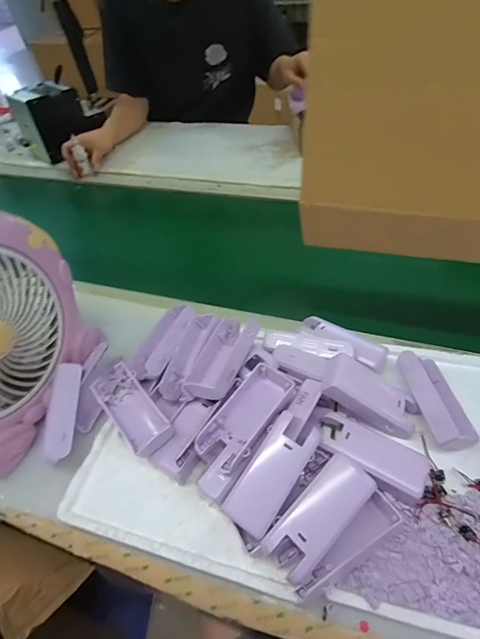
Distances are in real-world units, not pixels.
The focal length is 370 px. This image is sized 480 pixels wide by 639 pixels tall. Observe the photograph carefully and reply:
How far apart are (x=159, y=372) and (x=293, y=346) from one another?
15.9cm

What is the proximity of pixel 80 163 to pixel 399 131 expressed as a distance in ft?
2.267

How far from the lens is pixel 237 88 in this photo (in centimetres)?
99.6

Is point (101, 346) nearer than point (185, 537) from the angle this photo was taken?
No

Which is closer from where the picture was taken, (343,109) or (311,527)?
(311,527)

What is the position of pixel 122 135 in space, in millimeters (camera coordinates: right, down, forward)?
(-307, -480, 959)

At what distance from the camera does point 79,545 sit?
37.6 centimetres

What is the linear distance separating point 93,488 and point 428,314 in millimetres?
508

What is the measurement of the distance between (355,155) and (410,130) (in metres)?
0.074

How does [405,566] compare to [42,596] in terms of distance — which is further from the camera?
[42,596]

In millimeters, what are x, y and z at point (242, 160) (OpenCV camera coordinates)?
(7, -355, 822)

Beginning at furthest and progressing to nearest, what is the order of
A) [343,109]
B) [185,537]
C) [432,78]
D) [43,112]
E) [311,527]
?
1. [43,112]
2. [343,109]
3. [432,78]
4. [185,537]
5. [311,527]

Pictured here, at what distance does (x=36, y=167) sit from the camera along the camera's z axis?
93.3cm

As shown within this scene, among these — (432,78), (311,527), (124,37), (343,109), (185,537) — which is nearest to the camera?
(311,527)

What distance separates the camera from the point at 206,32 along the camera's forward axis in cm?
90.4

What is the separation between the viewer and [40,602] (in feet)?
1.235

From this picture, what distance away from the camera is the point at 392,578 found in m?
0.313

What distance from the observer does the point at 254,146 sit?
0.860m

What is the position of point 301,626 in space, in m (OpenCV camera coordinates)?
(0.053, 0.263, 0.315)

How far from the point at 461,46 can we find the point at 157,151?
0.706 metres

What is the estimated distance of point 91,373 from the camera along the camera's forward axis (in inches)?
18.42

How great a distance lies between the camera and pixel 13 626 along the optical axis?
0.346 meters

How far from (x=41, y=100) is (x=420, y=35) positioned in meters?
0.797
